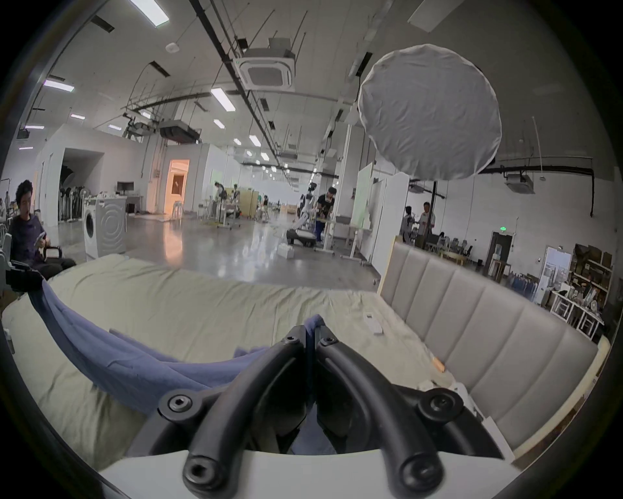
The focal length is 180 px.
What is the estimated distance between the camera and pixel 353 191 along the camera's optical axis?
572.0cm

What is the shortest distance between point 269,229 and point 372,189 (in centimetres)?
341.5

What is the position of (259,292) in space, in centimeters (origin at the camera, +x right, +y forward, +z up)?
(-26.4, 89.7, -21.5)

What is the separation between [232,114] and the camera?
538.5cm

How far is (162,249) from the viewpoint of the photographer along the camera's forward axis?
257.9 centimetres

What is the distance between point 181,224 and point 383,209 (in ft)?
18.195

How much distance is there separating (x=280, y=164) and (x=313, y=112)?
2603 mm

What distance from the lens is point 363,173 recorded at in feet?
13.206

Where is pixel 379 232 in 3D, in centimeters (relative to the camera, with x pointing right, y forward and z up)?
(127.4, 329.3, 32.1)

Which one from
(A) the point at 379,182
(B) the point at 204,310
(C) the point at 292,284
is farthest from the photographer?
(A) the point at 379,182

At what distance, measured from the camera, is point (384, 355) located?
556 millimetres

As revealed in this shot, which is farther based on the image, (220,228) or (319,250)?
(220,228)

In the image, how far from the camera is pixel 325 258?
12.151ft

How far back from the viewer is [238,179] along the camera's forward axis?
699.2 cm

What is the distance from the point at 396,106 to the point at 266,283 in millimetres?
2087

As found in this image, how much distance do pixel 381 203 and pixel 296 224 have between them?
6.506ft

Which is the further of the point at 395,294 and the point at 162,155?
the point at 162,155

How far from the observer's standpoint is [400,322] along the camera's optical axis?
770mm

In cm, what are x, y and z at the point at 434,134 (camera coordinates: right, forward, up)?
(67.0, 72.5, 62.4)

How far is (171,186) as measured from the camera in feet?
19.028

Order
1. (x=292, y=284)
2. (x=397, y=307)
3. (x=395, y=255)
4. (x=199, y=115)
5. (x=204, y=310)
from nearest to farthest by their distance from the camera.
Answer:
1. (x=204, y=310)
2. (x=397, y=307)
3. (x=395, y=255)
4. (x=292, y=284)
5. (x=199, y=115)

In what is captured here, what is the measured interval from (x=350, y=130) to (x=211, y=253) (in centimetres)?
565.3
